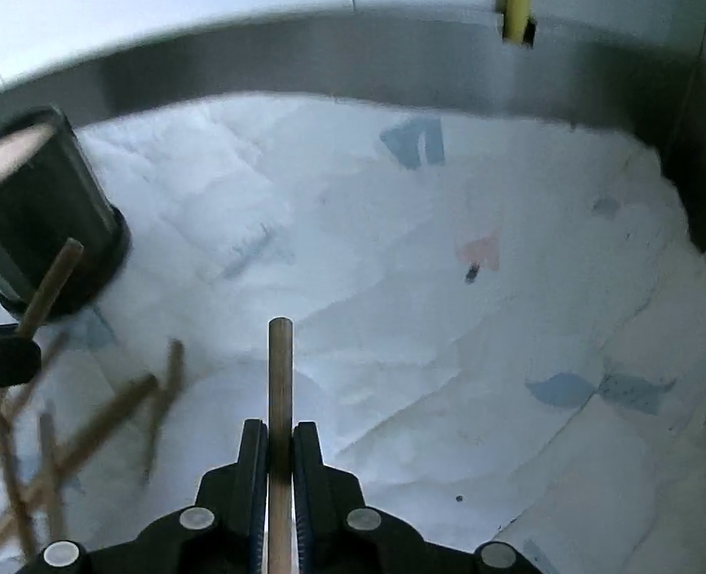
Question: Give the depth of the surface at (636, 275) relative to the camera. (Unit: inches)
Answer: 9.2 inches

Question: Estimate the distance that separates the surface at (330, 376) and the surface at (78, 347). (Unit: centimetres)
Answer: 15.6 centimetres

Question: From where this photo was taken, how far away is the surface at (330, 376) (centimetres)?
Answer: 21.3 centimetres

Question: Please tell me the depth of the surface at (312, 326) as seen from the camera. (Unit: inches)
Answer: 9.1 inches

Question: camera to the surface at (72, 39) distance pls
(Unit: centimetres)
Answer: 26.9 centimetres

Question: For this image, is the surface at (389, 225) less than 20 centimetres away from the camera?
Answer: no

